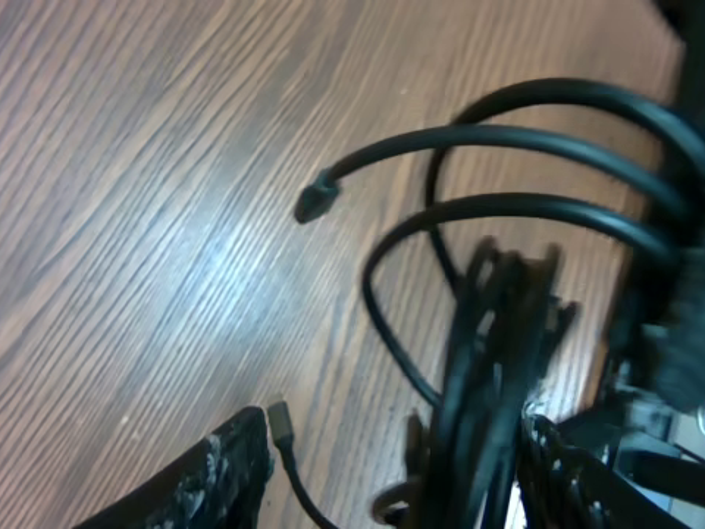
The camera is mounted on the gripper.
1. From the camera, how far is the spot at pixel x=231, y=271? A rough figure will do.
It's 31 centimetres away.
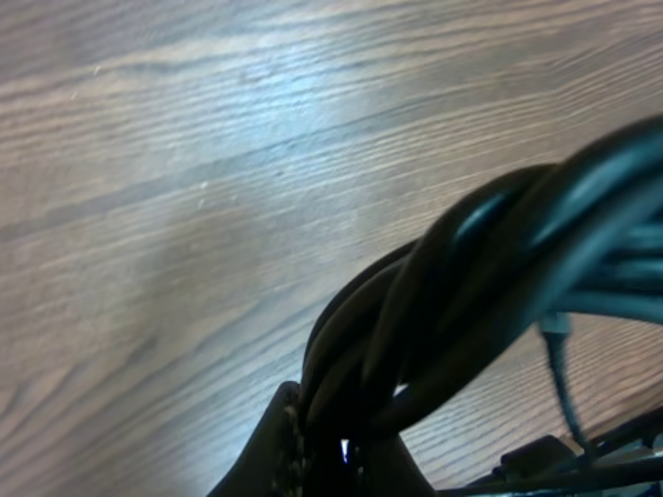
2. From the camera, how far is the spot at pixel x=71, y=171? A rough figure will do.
It's 26 centimetres away.
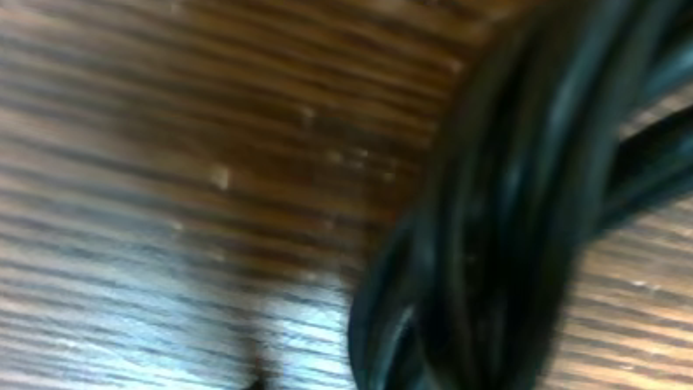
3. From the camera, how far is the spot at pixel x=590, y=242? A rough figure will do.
It's 8 centimetres away.
